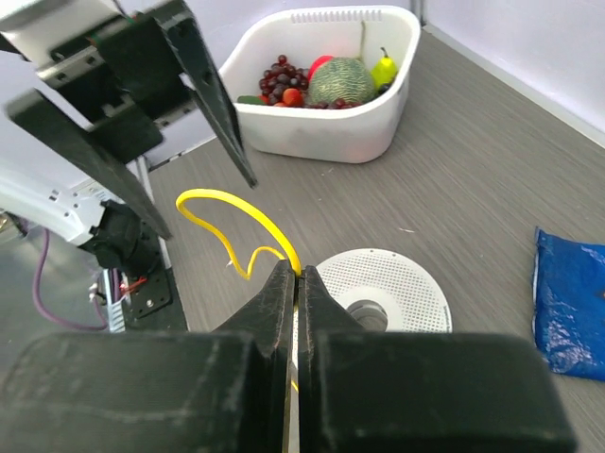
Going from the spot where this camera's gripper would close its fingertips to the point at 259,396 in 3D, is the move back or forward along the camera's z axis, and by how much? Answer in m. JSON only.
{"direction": "back", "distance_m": 0.099}

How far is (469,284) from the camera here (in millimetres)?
507

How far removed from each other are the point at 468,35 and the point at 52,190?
0.816 m

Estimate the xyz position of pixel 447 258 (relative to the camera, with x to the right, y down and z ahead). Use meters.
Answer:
(0.208, 0.046, 0.535)

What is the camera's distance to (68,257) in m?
0.735

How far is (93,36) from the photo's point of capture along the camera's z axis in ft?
0.706

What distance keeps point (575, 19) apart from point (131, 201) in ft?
2.201

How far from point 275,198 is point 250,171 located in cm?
40.4

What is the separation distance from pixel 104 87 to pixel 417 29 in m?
0.530

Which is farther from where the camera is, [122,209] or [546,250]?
[122,209]

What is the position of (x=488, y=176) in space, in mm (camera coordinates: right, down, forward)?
(295, -79, 590)

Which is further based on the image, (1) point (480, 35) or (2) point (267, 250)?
(1) point (480, 35)

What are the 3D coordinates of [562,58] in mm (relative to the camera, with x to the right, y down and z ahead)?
(424, -274, 599)

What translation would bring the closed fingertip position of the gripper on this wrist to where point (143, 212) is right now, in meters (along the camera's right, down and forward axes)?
(-0.110, -0.027, 0.110)

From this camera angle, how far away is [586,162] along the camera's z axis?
56.0 centimetres

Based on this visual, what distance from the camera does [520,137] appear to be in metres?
0.614

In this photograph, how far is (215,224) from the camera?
68.0 centimetres

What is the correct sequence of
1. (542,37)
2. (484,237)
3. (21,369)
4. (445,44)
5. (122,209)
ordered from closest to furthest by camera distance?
(21,369), (484,237), (122,209), (542,37), (445,44)

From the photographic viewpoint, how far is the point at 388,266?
18.91 inches

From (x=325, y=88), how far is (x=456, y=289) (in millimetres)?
390

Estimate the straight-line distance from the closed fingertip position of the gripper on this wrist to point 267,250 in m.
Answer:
0.475

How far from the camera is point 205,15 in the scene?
27.60 inches

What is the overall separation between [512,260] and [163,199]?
0.633 meters

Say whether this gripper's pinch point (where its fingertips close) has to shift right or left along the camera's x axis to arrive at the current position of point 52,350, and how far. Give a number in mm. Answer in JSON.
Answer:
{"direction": "left", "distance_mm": 20}

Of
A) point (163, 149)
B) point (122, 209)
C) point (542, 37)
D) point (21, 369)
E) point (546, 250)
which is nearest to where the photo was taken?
point (21, 369)

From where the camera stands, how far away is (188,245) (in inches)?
26.32
